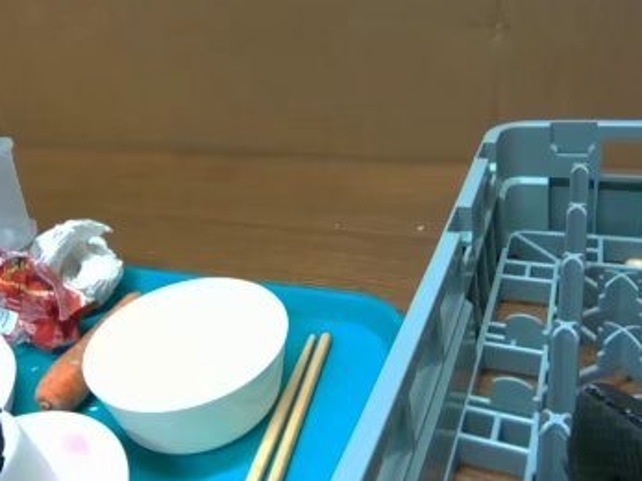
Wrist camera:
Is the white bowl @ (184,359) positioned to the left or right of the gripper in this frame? left
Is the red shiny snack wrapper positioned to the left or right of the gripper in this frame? left
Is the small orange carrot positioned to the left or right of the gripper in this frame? left
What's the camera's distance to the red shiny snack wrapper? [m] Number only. 0.46
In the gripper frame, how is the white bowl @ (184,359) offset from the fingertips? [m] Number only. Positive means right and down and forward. [-0.06, 0.16, 0.20]
